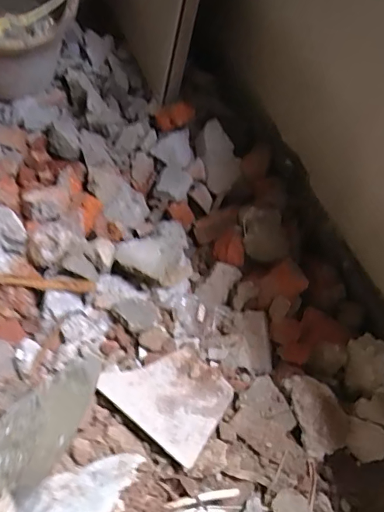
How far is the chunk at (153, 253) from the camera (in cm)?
76.2
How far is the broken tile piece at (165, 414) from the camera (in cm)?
60.7
